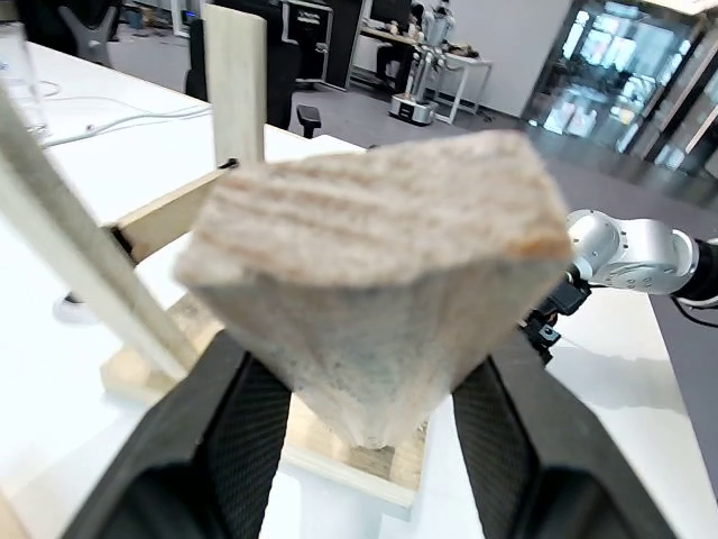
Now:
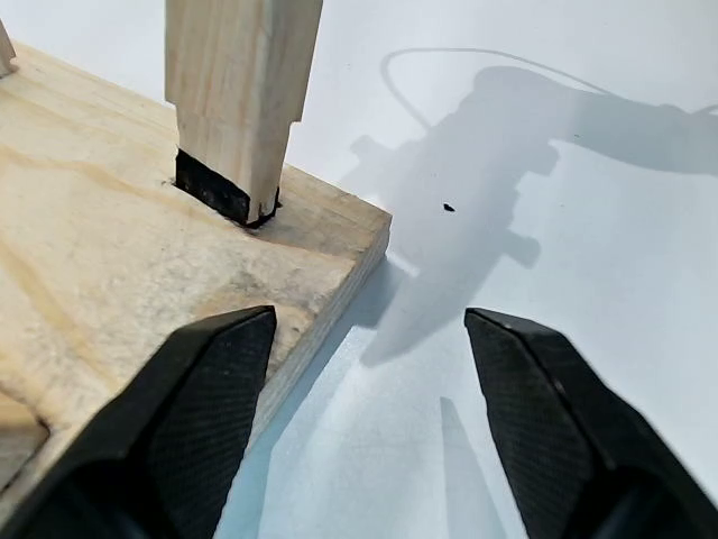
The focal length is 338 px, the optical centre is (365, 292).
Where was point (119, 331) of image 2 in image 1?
[349, 448]
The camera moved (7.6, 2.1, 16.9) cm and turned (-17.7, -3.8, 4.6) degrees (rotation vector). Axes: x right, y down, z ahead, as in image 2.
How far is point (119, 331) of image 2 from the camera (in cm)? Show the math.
In image 1: (349, 448)
Lens distortion: small
Corrected for the turn = (349, 448) rotated by (17.7, 3.8, -4.6) degrees = (379, 334)
Parallax in x = 379 − 119 = 260 px
Pixels from centre = 379 − 365 = 14 px
Depth = (focal length × move right − pixels from centre × move ahead) / parallax = (338 × 7.6 − 14 × 16.9) / 260 = (2568.8 − 236.6) / 260 = 2332.2 / 260 = 9.0 cm
